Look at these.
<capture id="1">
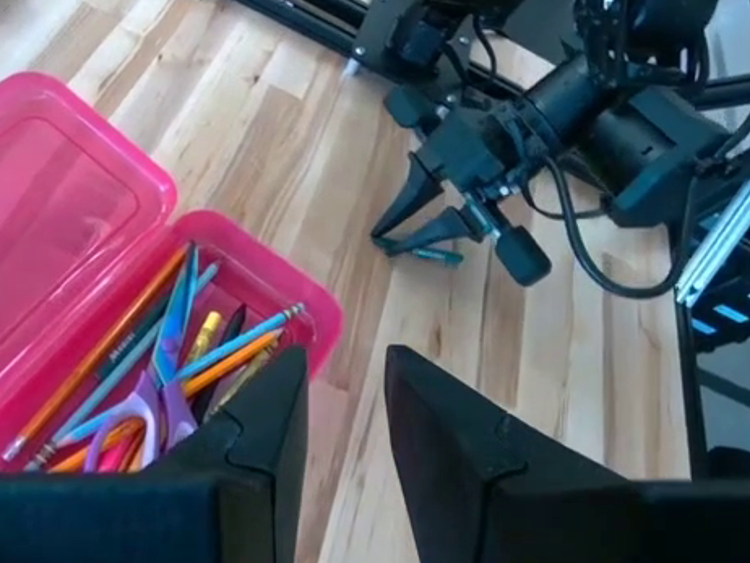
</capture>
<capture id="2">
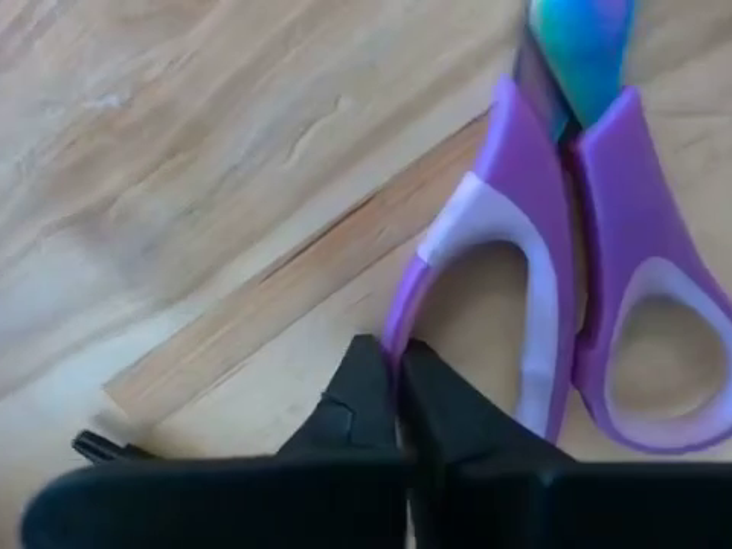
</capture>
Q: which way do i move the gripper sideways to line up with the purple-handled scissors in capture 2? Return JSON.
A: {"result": "right"}
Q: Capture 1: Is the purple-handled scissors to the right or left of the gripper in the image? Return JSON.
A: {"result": "left"}
